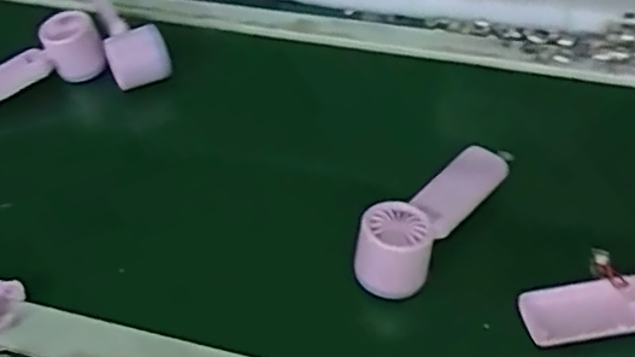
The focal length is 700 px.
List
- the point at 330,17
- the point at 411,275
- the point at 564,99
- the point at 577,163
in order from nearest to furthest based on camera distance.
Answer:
the point at 411,275 → the point at 577,163 → the point at 564,99 → the point at 330,17

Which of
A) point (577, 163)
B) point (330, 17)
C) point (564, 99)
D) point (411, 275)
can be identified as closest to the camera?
point (411, 275)

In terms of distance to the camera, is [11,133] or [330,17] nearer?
[11,133]

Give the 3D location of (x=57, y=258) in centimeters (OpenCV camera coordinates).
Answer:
(-31.1, 9.6, 82.5)

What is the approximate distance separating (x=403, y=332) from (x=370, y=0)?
1.382 ft

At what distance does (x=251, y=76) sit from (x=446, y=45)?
0.708 feet

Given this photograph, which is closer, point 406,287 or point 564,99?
point 406,287

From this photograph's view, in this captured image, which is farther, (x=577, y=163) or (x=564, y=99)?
(x=564, y=99)

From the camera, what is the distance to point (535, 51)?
748mm

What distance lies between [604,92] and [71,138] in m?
0.55

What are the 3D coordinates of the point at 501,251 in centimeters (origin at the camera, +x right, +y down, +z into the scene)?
(14.5, 5.7, 55.0)

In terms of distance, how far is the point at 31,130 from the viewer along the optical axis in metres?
0.70

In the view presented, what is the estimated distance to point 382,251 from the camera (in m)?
0.51

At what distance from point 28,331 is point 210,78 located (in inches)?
12.75

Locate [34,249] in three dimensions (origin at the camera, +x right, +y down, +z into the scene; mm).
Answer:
(-336, 84, 819)

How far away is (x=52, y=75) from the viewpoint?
70.7 cm

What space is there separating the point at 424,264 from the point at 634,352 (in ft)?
0.53

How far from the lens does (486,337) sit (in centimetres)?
52.9

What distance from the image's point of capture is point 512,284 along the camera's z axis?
20.90 inches

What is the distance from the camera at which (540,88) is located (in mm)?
730

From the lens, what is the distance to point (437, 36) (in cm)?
77.1

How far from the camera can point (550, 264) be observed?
55.1cm

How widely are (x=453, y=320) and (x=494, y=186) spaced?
0.399 ft
